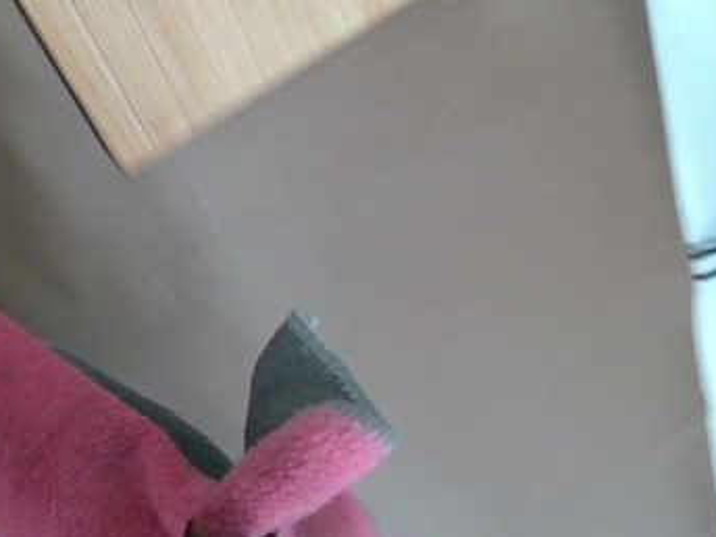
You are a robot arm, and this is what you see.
How far are pixel x=498, y=296 and pixel x=113, y=469 from each other?
Options: 67.8 centimetres | 45.3 centimetres
45.3 centimetres
Give me the depth of pixel x=488, y=250.
Options: 15.5 centimetres | 57.0 centimetres | 29.8 centimetres
57.0 centimetres
Compared with pixel x=361, y=169, is pixel x=548, y=298 farther from the camera?
Options: No | Yes
Yes
between pixel x=113, y=469 and pixel x=498, y=296 which is further from camera
Options: pixel x=113, y=469 | pixel x=498, y=296
pixel x=498, y=296
